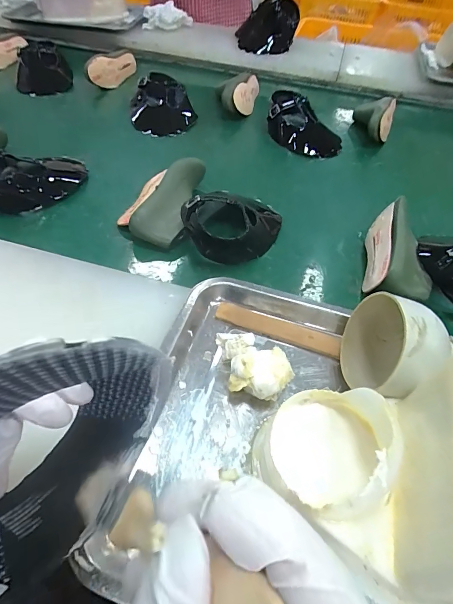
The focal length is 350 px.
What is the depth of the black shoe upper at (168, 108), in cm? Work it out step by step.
Endpoints: (130, 116), (198, 116)
Actual span ≈ 14.6 cm
Apparent span = 198 - 130 = 68 px
Distance = focal length * actual span / apparent span = 350 * 14.6 / 68 = 75.1 cm
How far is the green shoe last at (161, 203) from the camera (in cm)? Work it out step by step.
Endpoints: (201, 160), (139, 239)
Actual span ≈ 15.9 cm
Apparent span = sqrt((201 - 139)^2 + (239 - 160)^2) = 100 px
Distance = focal length * actual span / apparent span = 350 * 15.9 / 100 = 55.6 cm
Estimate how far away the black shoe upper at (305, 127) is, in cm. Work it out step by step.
Endpoints: (274, 92), (330, 158)
Actual span ≈ 17.8 cm
Apparent span = sqrt((330 - 274)^2 + (158 - 92)^2) = 87 px
Distance = focal length * actual span / apparent span = 350 * 17.8 / 87 = 71.6 cm
